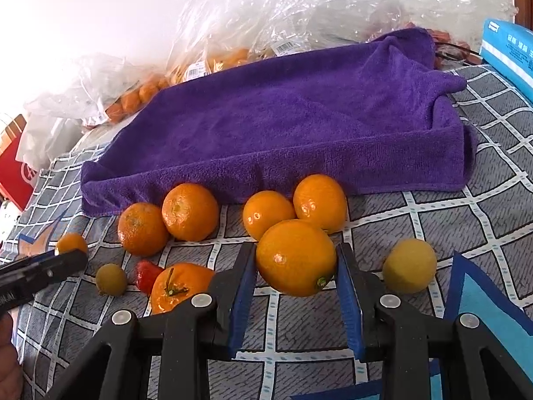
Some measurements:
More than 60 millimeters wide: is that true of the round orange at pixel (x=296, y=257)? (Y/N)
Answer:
N
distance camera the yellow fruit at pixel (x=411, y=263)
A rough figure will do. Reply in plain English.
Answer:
It's about 112 millimeters away.
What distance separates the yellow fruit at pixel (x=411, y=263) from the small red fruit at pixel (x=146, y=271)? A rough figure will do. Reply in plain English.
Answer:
It comes to 148 millimeters.
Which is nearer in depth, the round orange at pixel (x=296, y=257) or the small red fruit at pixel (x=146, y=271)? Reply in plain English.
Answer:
The round orange is in front.
